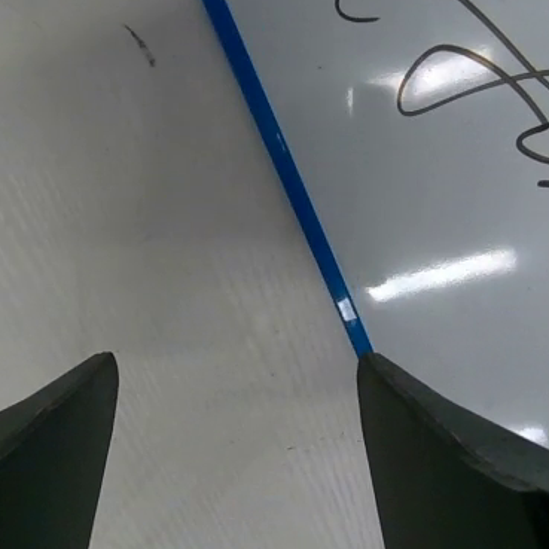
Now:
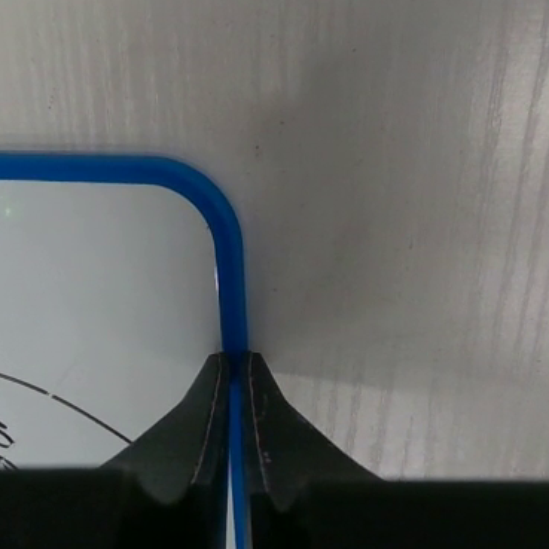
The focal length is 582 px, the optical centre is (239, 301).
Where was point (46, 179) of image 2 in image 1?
out of view
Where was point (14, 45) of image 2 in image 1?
out of view
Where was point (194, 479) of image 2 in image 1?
on the gripper
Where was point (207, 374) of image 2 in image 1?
on the gripper
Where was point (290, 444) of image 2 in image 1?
on the gripper
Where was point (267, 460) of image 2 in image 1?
on the gripper
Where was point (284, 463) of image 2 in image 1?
on the gripper
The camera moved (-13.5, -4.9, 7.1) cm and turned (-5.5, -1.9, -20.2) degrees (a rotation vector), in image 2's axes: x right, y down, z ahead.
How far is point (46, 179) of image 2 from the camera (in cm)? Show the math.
Match in image 1: out of view, so can't triangulate
Depth by eye ~ 14.4 cm
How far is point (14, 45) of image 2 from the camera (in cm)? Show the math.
Match in image 1: out of view, so can't triangulate
Depth by eye ~ 13.3 cm
